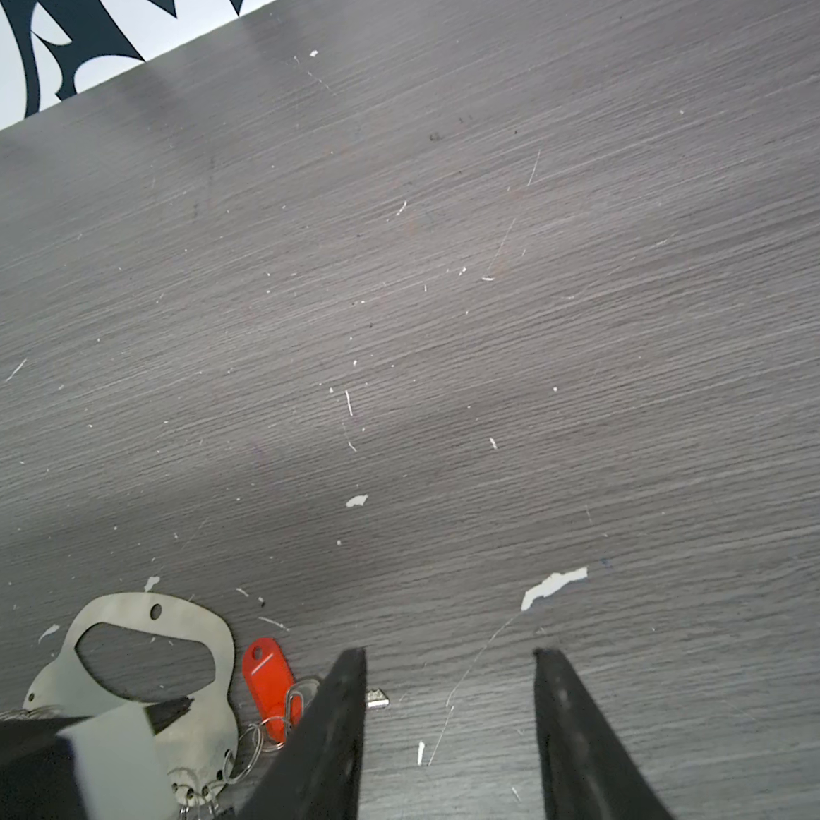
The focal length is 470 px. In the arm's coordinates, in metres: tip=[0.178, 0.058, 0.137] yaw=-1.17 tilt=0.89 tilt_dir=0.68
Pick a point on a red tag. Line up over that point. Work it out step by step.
Red tag: pixel (267, 670)
Where the gripper would land: (543, 631)
Offset right in the image ≈ -0.141 m
Offset up in the image ≈ -0.018 m
Image right, in the arm's axes = (cos(yaw), sin(yaw)) = (cos(-1.17), sin(-1.17)) = (0.390, -0.921)
Image up, in the arm's axes = (-sin(yaw), cos(yaw)) = (0.921, 0.390)
Move = offset right × image right + offset up × image up = -0.141 × (0.390, -0.921) + (-0.018) × (0.921, 0.390) = (-0.072, 0.123) m
Goal = tip + move = (0.178, 0.058) + (-0.072, 0.123) = (0.106, 0.181) m
Length of the move = √((-0.072)² + 0.123²) = 0.143 m
Lined up before the move (within 0.02 m)? 0.143 ≥ 0.02, so no
